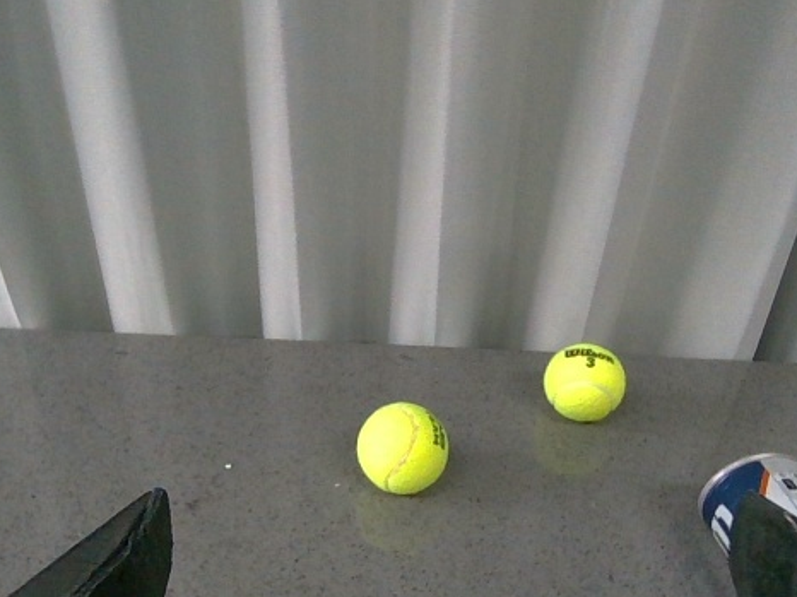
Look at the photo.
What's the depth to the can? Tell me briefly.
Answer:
41.1 centimetres from the camera.
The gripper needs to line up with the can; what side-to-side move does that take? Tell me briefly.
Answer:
Approximately 23.3 centimetres to the right.
